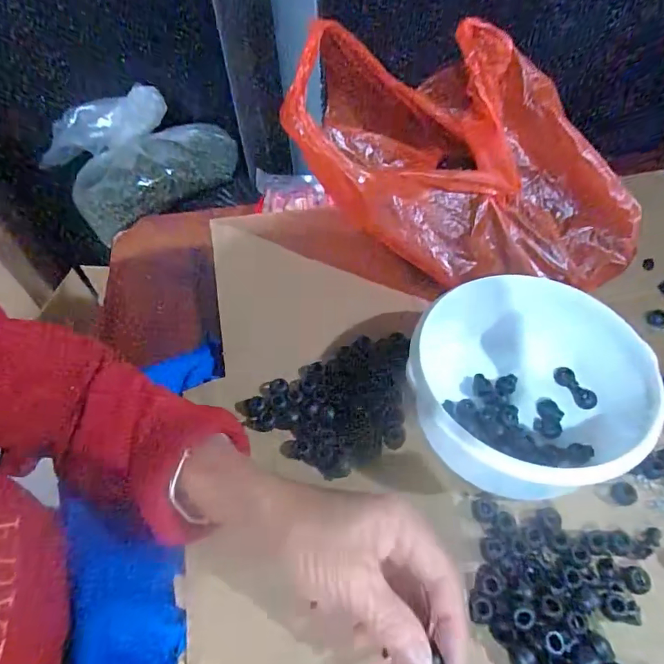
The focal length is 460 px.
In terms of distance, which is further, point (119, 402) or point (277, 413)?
point (277, 413)

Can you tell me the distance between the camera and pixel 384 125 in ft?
1.472

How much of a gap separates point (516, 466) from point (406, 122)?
34.2 cm

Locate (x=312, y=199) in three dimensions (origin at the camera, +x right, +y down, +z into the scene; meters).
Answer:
(-0.022, -0.154, 0.531)

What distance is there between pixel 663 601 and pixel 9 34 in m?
1.051

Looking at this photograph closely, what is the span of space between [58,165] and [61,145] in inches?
1.86

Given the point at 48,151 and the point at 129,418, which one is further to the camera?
the point at 48,151

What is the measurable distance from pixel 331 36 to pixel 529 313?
0.281 metres

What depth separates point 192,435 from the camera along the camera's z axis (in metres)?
0.308

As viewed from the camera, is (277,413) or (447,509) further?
(277,413)

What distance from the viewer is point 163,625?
0.931 feet

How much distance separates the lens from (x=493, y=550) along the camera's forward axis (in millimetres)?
295

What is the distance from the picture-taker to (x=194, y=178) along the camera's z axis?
33.24 inches

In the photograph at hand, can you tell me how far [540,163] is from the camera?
0.432 meters

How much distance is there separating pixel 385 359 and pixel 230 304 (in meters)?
0.264

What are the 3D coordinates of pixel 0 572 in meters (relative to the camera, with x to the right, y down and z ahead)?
(-0.158, 0.115, 0.229)

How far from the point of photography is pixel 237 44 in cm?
69.4

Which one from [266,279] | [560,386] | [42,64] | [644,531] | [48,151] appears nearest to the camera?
[644,531]

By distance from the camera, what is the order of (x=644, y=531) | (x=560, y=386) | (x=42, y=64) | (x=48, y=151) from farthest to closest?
(x=48, y=151)
(x=42, y=64)
(x=560, y=386)
(x=644, y=531)

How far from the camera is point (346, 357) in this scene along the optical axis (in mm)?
389

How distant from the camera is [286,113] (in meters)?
0.366

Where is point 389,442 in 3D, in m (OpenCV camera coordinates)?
(0.045, 0.084, 0.350)

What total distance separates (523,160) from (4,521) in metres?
0.483
